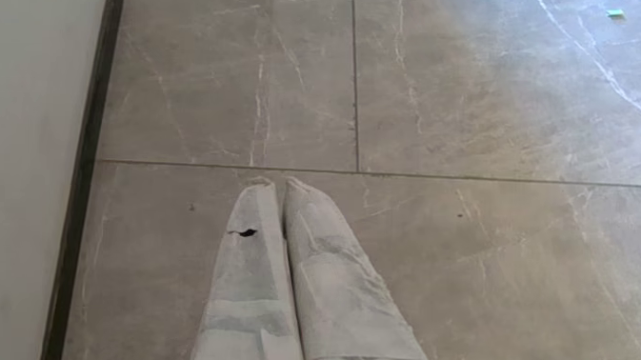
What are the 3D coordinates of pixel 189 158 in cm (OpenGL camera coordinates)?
(-18.5, 3.0, -85.3)

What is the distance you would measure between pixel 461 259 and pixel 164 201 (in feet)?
1.293

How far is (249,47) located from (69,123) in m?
0.322

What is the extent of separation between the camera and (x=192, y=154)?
33.75 inches

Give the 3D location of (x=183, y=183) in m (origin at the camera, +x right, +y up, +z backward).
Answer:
(-0.189, -0.005, -0.833)

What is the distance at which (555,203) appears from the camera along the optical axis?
87.8 centimetres

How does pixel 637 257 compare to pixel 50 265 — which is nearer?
pixel 50 265

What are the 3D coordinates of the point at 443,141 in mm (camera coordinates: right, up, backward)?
(166, 52, -910)

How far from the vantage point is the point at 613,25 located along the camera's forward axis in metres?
1.051

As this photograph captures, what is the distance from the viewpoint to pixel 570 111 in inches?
37.70

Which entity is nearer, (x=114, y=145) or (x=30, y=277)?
(x=30, y=277)

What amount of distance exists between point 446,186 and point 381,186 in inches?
3.43

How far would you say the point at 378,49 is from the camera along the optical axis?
38.72 inches

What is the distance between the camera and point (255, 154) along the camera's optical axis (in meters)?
0.868

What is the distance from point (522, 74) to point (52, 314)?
29.28 inches

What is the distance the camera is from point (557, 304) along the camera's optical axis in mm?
805

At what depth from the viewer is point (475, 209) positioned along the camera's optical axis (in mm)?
862

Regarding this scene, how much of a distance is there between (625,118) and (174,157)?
2.100ft

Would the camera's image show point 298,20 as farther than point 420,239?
Yes

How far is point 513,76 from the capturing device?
0.981 meters

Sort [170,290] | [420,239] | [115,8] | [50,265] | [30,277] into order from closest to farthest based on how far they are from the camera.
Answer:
[30,277]
[50,265]
[170,290]
[420,239]
[115,8]

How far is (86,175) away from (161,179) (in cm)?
10.2

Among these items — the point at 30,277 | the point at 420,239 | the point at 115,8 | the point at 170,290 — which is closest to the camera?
the point at 30,277
